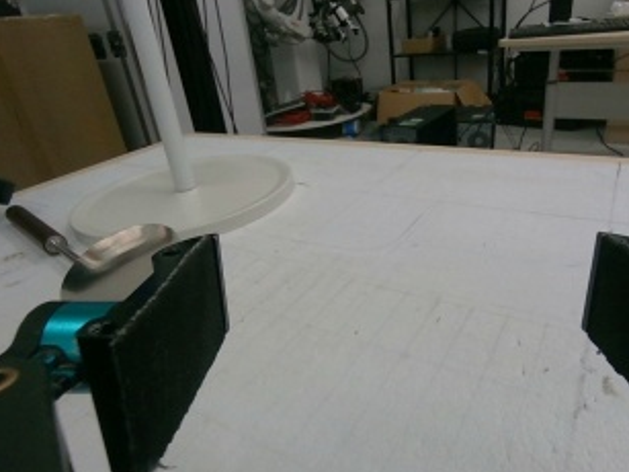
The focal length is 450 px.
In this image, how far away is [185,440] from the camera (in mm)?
194

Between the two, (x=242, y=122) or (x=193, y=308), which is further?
(x=242, y=122)

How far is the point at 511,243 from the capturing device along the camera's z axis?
29.4cm

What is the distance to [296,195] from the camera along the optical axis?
429mm

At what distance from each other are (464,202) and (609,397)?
0.212 meters

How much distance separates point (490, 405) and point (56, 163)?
2.131 m

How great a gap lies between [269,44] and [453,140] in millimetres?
1914

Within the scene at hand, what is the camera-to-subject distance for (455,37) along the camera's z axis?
2970 millimetres

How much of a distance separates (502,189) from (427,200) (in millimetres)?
68

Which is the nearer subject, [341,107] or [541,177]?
[541,177]

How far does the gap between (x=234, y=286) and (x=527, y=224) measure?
0.213 m

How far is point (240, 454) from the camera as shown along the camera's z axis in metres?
0.183

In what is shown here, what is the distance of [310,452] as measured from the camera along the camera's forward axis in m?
0.177

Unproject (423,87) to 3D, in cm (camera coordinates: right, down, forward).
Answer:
(73.2, -99.7, 293.4)

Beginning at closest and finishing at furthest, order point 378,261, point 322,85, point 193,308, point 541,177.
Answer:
1. point 193,308
2. point 378,261
3. point 541,177
4. point 322,85

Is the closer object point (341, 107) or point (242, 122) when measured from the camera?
point (242, 122)

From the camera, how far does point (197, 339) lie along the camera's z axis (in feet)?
0.291

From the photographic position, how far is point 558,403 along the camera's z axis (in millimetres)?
176

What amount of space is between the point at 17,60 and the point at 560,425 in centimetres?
214.7

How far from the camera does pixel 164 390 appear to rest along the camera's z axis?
76mm

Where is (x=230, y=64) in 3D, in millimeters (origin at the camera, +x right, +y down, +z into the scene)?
(-467, -967, 2577)

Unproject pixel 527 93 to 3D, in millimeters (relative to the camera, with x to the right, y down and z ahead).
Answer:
(1344, -900, 2687)

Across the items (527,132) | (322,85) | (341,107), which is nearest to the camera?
(527,132)
